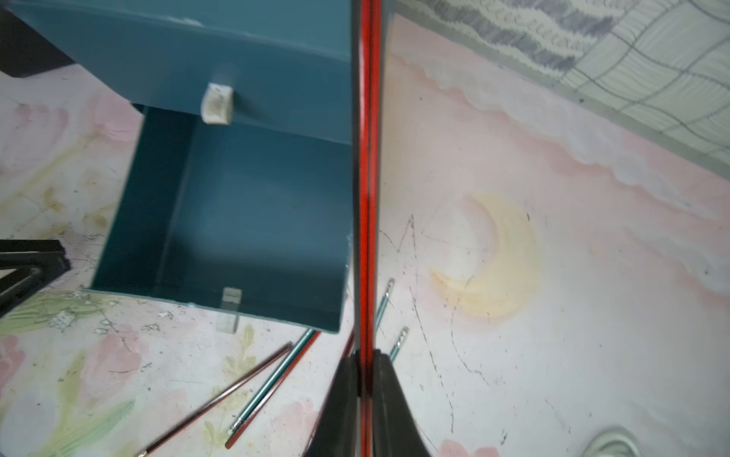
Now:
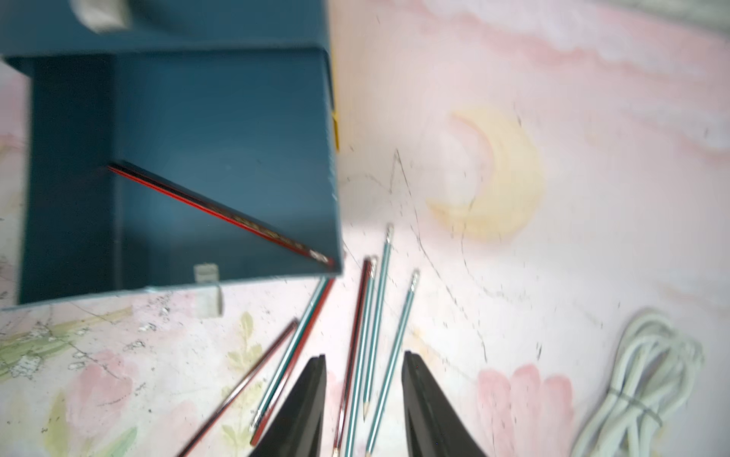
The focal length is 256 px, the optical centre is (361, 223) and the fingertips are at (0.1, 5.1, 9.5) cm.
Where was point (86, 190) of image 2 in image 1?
[155, 203]
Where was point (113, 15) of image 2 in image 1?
[221, 117]
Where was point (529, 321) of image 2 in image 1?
[500, 406]
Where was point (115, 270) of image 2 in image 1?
[159, 269]
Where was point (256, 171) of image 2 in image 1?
[289, 216]
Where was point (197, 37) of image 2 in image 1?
[273, 125]
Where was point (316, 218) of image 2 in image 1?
[329, 268]
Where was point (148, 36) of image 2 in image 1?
[239, 118]
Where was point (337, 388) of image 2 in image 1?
[311, 417]
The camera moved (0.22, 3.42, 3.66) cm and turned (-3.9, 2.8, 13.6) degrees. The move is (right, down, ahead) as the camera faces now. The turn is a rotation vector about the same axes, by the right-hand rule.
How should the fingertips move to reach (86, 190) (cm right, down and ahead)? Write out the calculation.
Match in image 1: (155, 203)
Lens distortion: small
Without the rotation = (155, 203) rotated by (3.9, -2.8, -13.6) degrees = (132, 237)
Disparity in y = 237 − 190 = 47 px
Pixels from centre = 237 − 223 = 14 px
Depth = (focal length × move down − pixels from centre × move ahead) / disparity = (256 × 3.42 − 14 × 3.66) / 47 = (875.52 − 51.24) / 47 = 824.28 / 47 = 17.5 cm
Right of the camera ≈ -18.9 cm
Down from the camera ≈ -2.1 cm
Offset = (right, down, depth) − fingertips = (-18.9, -2.1, 17.5) − (0.1, 5.1, 9.5) = (-19.0, -7.2, 8.0) cm
Would the fingertips close on that exact spot? no
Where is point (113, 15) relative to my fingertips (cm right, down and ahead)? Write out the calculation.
Match in image 1: (221, 117)
Lens distortion: small
Without the rotation = (221, 117) rotated by (3.9, -2.8, -13.6) degrees = (176, 133)
Disparity in y = 133 − 15 = 118 px
Pixels from centre = 133 − 223 = -90 px
Depth = (focal length × move down − pixels from centre × move ahead) / disparity = (256 × 3.42 − (-90) × 3.66) / 118 = (875.52 − (-329.4)) / 118 = 1204.92 / 118 = 10.2 cm
Right of the camera ≈ -10.0 cm
Down from the camera ≈ -7.7 cm
Offset = (right, down, depth) − fingertips = (-10.0, -7.7, 10.2) − (0.1, 5.1, 9.5) = (-10.1, -12.8, 0.7) cm
Would the fingertips close on that exact spot? no
